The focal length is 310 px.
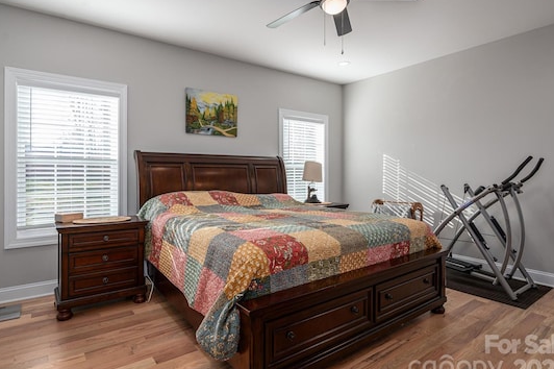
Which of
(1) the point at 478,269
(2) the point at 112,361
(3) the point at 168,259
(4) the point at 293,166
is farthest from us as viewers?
(4) the point at 293,166

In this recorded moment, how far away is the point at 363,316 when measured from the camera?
217 cm

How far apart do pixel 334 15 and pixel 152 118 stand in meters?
2.32

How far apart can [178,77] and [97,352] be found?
9.93 feet

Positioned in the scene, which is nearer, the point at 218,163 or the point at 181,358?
the point at 181,358

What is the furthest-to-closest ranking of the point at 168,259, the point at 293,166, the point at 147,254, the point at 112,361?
the point at 293,166, the point at 147,254, the point at 168,259, the point at 112,361

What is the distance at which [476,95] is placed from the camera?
4085mm

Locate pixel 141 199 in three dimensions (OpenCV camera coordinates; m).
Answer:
(-1.49, 0.16, 3.36)

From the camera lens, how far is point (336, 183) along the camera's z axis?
5712 millimetres

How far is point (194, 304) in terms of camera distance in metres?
2.00

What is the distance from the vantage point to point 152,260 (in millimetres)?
2890

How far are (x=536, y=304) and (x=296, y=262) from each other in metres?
2.66

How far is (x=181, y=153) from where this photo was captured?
12.5 feet

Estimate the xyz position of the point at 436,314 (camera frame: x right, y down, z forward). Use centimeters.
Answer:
(135, 110, 280)

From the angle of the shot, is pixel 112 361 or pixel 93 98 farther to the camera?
pixel 93 98

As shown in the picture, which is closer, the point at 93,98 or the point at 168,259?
the point at 168,259

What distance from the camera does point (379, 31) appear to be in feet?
11.6

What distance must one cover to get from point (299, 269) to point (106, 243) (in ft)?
6.09

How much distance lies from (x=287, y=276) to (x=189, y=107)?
9.26ft

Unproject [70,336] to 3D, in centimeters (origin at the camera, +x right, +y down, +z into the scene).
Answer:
(-153, 112, 227)

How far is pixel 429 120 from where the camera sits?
456cm

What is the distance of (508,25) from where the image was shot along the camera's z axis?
3.50 meters

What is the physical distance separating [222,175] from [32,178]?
6.56ft
